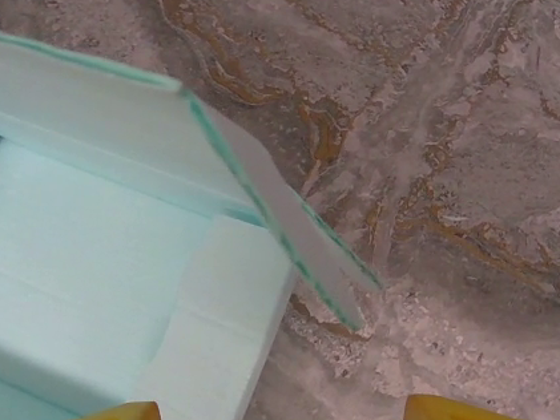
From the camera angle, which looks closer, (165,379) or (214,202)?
(165,379)

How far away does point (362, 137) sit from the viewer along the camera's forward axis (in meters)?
0.23

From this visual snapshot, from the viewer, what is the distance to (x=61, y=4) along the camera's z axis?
256 mm

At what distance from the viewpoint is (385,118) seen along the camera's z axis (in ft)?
0.77

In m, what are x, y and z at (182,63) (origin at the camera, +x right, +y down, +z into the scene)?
(-0.046, -0.069, 0.246)

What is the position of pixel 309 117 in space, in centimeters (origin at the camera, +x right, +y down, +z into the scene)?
(1.3, -4.2, 23.6)

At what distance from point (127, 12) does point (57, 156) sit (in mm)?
79

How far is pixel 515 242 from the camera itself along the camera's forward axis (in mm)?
219

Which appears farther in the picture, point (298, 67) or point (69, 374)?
point (298, 67)

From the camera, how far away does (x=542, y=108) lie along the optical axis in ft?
0.76

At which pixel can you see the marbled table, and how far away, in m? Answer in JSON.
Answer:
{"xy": [488, 174], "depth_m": 0.226}

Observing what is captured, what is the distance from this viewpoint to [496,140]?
0.23 metres

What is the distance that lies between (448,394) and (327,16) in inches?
6.93

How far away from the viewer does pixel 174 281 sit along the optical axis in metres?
0.22

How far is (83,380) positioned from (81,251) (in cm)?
5.5

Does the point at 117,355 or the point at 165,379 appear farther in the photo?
the point at 117,355

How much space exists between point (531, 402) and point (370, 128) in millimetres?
132

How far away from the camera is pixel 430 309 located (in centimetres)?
21.6
